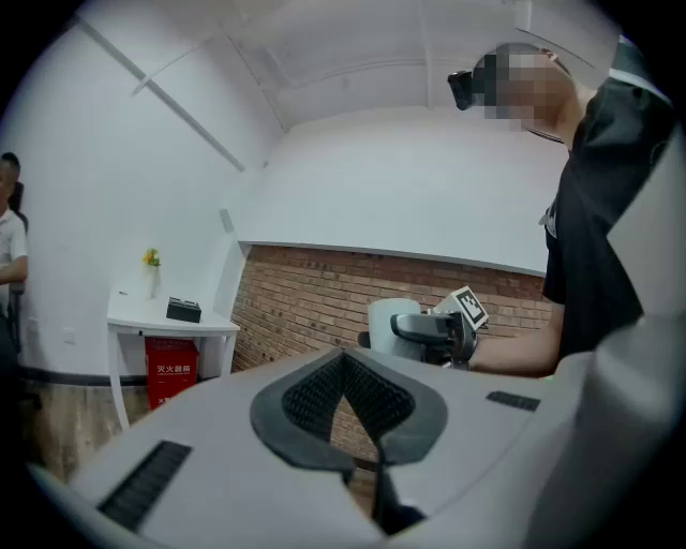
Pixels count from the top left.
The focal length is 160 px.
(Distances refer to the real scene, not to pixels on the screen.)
Distance (the spot at pixel (273,232), the spot at pixel (261,255))	0.32 m
the spot at pixel (273,232) depth (from camera)	1.16 m
nearer item, the spot at pixel (261,255) vs the spot at pixel (474,325)	the spot at pixel (474,325)
proximity winner the spot at pixel (352,228) vs the spot at pixel (302,209)	the spot at pixel (352,228)
direct distance the spot at pixel (352,228)–the spot at pixel (302,209)	0.43 m
range the spot at pixel (295,290) to the spot at pixel (319,216)	0.55 m
viewer distance to the spot at pixel (295,290)	1.14 m
